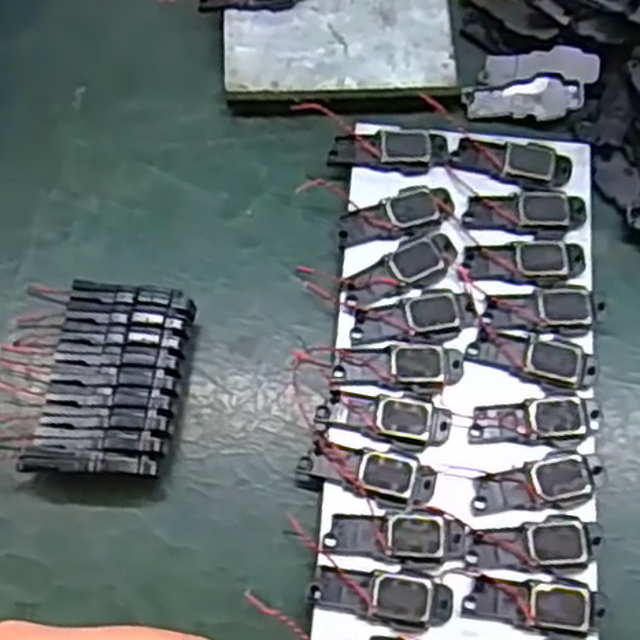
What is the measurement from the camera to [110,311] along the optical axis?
0.868 feet

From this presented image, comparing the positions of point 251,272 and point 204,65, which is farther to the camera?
point 204,65

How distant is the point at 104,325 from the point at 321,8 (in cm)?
14.1

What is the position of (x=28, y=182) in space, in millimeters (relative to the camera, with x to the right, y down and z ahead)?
(-98, -46, 296)

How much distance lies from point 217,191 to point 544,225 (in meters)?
0.109

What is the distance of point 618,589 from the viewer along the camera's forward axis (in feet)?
0.814

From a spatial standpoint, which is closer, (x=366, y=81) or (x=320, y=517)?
(x=320, y=517)

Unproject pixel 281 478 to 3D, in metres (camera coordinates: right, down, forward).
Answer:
(-0.012, 0.048, 0.259)

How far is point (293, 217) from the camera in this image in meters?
0.295

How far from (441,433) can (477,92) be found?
4.96 inches

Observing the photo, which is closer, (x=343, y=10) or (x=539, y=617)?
(x=539, y=617)

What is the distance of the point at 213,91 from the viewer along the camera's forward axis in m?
0.316

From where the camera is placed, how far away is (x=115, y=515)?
0.250 m

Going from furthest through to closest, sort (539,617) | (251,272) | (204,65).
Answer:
(204,65) > (251,272) > (539,617)

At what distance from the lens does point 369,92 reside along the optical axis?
307mm

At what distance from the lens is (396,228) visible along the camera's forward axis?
0.284m

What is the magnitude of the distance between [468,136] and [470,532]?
0.133 m

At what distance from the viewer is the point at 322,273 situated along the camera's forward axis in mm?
286

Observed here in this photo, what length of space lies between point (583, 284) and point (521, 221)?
0.093 ft

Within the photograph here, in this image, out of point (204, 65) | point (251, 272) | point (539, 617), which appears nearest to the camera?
point (539, 617)

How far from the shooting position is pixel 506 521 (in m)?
0.249

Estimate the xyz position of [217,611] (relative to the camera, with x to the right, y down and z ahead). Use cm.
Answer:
(-2.9, 8.3, 24.3)
